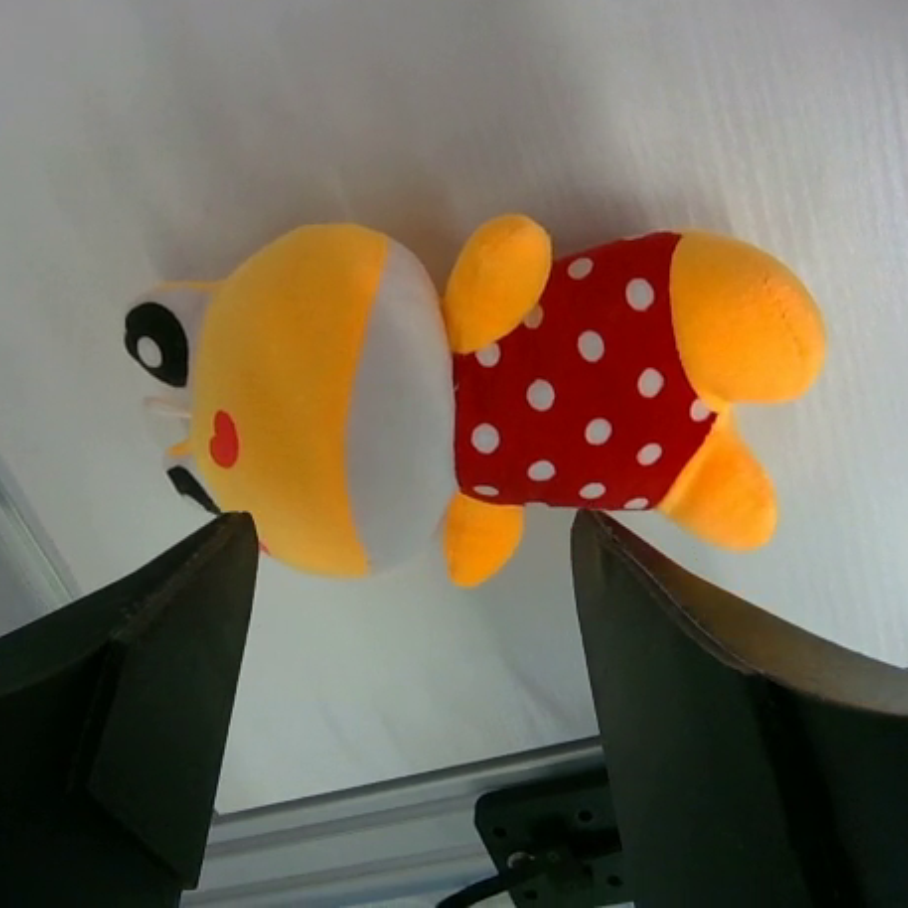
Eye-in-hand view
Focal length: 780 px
the yellow polka-dot toy seen at (535,382) L/R:
right
depth to the yellow polka-dot toy seen at (535,382) (centimetres):
21.3
